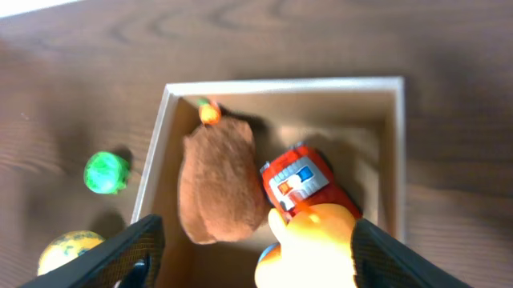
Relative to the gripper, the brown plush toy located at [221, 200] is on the left.
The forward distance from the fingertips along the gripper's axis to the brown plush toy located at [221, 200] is 9.0cm.
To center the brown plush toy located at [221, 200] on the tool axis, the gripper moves 2.5cm left and 5.1cm down.
